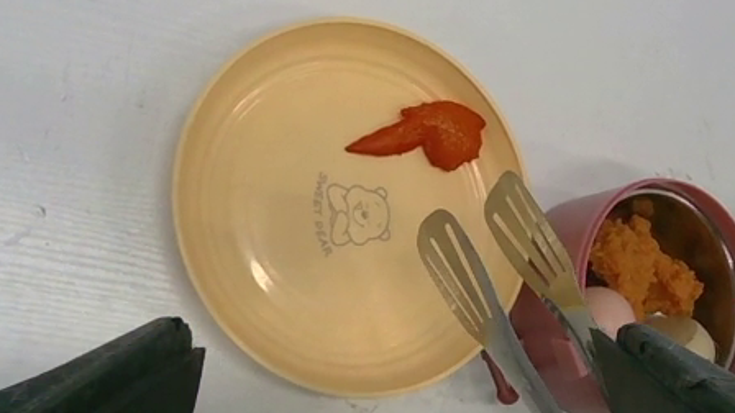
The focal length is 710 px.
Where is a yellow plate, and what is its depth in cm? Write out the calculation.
Pixel: (297, 212)
Edge pixels: (346, 20), (346, 395)
Apparent size = 395 − 20 = 375 px
Real size ≈ 19.7 cm
Depth = focal length × real size / apparent size = 710 × 19.7 / 375 = 37.3 cm
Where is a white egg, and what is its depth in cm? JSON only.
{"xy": [606, 299], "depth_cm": 41.5}
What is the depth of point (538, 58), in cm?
46.6
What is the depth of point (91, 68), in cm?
34.1
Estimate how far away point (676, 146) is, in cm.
51.5
